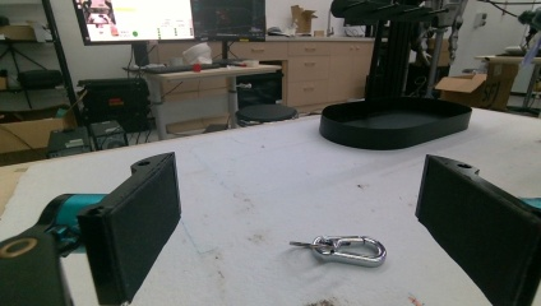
Between pixel (350,109) and the silver carabiner clip at (345,249), which is nearer the lens? Use a full sentence.
Answer: Between the silver carabiner clip at (345,249) and pixel (350,109), the one closer to the camera is the silver carabiner clip at (345,249).
Compute the depth of pixel (220,119) in camera coordinates. (in centimetres) Use a full sentence.
Answer: Pixel (220,119) appears at a camera distance of 254.2 centimetres.
Work out how far pixel (89,121) is from the camera's viewpoint. (in centimetres) Use a full sentence.
Answer: The distance between the lens and pixel (89,121) is 233.4 centimetres.
distance camera pixel (431,152)
(in centimetres) Use a full sentence.
Answer: The camera is separated from pixel (431,152) by 36.7 centimetres.
